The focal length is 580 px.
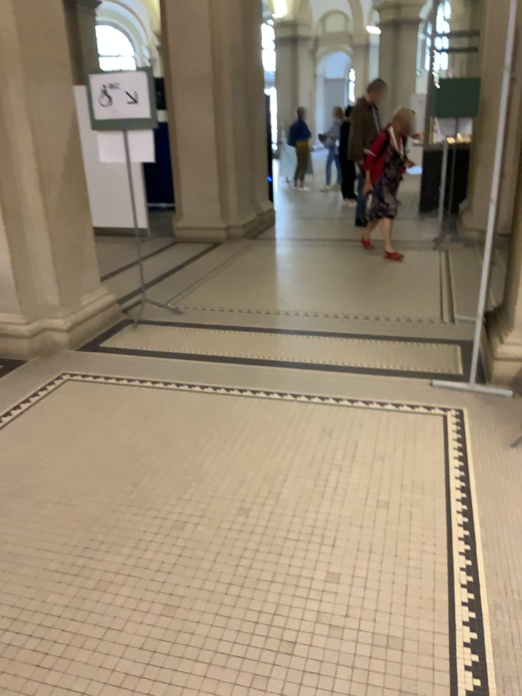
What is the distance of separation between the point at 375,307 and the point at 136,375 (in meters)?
2.02

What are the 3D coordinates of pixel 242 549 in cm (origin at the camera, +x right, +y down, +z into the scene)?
(-7, 74, 212)

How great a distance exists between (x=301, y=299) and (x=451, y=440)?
2.35 metres

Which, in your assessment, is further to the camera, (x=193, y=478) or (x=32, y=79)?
(x=32, y=79)

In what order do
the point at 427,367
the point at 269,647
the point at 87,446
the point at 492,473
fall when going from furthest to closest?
the point at 427,367
the point at 87,446
the point at 492,473
the point at 269,647

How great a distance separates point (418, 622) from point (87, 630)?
102 centimetres

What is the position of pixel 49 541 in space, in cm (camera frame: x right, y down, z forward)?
(-80, 73, 219)

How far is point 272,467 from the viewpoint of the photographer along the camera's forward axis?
8.57 feet

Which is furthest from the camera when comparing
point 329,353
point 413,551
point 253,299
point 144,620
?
point 253,299

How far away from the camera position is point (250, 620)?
1816 millimetres

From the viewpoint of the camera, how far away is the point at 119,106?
4.14 m

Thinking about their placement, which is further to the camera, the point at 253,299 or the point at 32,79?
the point at 253,299

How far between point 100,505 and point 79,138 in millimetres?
2827

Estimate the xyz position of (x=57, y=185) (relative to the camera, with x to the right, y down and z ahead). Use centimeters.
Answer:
(-138, -109, 394)

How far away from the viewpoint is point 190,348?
405cm

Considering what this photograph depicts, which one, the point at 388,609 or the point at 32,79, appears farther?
the point at 32,79

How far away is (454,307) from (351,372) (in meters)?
1.42

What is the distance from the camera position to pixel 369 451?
8.91 feet

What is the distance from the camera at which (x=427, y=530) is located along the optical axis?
86.0 inches

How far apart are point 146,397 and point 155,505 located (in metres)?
1.05

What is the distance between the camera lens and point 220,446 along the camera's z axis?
9.19 ft

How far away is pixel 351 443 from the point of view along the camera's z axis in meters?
2.79

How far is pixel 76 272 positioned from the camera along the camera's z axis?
13.9ft
